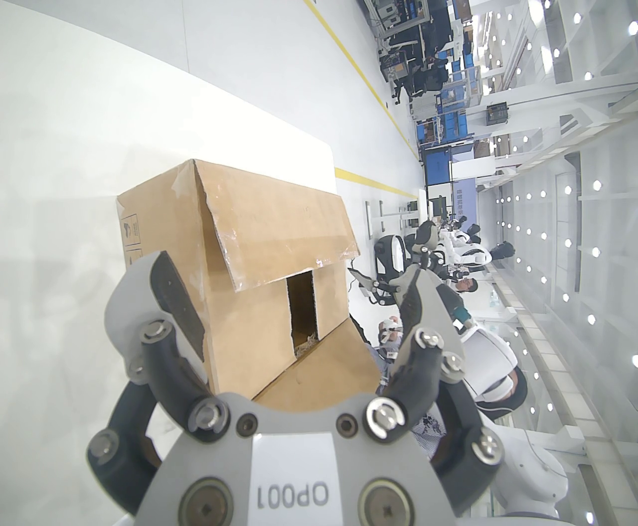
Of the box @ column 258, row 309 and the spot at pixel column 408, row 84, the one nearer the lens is the box @ column 258, row 309.
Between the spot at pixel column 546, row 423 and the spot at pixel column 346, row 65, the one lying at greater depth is the spot at pixel column 546, row 423.
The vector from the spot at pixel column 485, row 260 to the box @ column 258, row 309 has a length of 10.8 feet.
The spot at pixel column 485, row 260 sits 8.9 feet from the camera.
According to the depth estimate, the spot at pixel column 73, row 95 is 0.8 feet from the camera.
